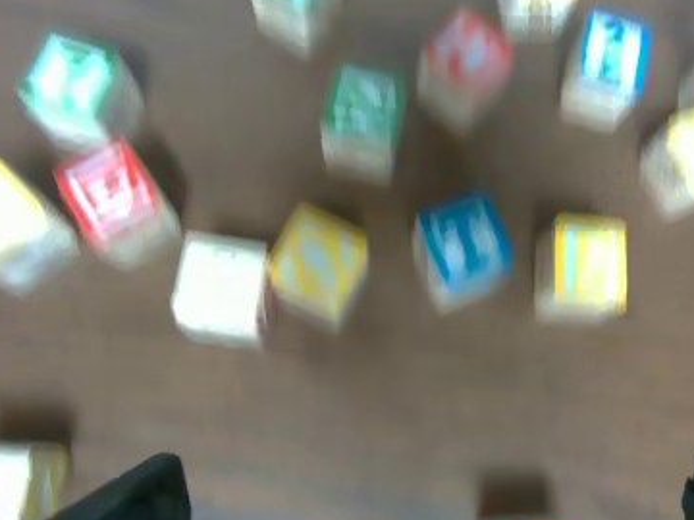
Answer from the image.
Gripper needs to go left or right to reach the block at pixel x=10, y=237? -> Left.
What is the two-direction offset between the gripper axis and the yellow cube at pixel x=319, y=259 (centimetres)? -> 4.2 centimetres left, 2.8 centimetres down.
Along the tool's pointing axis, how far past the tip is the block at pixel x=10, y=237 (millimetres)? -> 135 millimetres.
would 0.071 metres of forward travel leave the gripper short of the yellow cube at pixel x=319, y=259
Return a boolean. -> True
